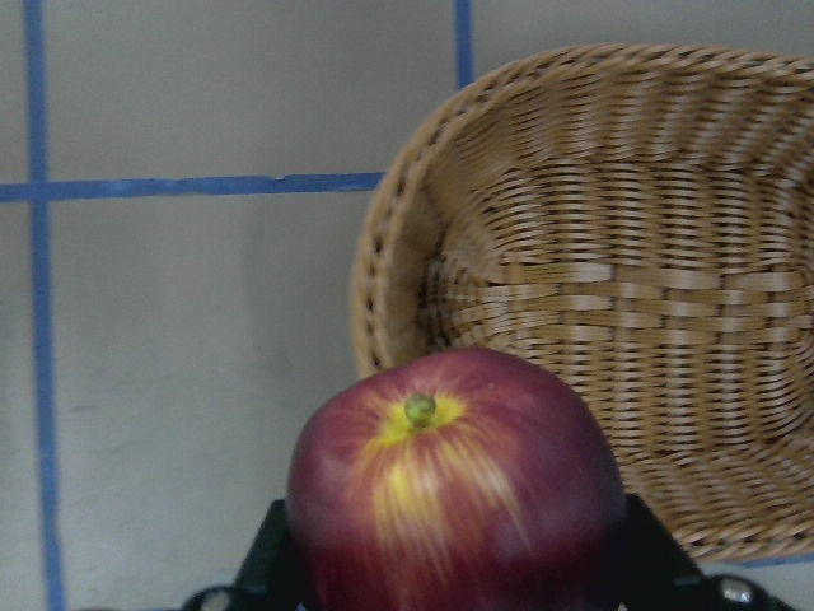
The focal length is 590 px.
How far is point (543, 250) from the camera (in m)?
0.326
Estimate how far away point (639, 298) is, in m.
0.331
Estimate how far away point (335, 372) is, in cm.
33.2
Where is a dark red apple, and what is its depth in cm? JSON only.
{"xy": [453, 483], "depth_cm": 12.1}
